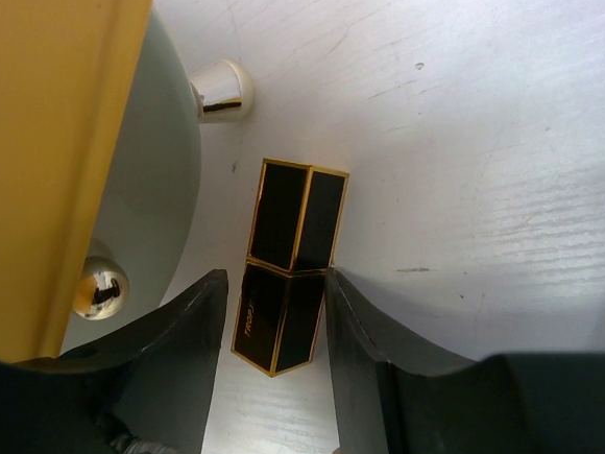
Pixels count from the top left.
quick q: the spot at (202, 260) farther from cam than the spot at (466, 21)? Yes.
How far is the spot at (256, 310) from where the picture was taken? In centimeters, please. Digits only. 14.5
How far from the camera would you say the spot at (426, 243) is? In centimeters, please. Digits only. 12.8
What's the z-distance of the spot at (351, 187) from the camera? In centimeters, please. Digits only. 14.7
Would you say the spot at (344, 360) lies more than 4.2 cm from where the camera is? Yes.
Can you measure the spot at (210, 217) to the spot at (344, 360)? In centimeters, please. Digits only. 12.1
